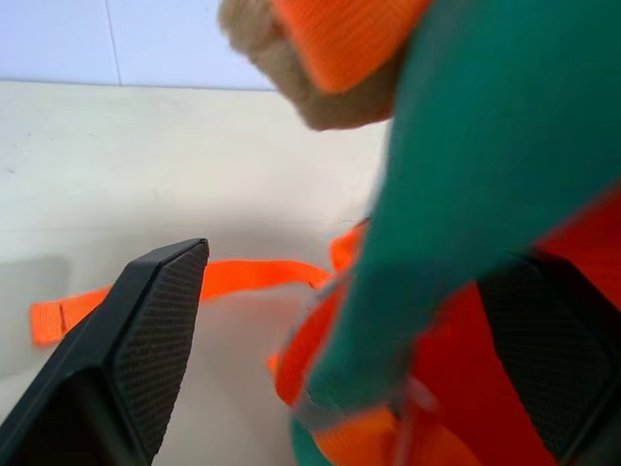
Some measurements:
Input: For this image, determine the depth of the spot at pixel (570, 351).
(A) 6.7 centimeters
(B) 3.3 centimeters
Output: A
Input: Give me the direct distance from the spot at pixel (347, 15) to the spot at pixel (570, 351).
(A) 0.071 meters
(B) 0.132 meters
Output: A
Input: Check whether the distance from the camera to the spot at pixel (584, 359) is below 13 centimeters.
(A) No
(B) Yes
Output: B
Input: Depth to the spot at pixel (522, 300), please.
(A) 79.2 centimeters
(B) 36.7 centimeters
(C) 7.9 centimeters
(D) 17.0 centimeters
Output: C
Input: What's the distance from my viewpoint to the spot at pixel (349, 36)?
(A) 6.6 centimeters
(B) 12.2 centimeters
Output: A
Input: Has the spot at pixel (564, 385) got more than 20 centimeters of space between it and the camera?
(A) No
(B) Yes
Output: A
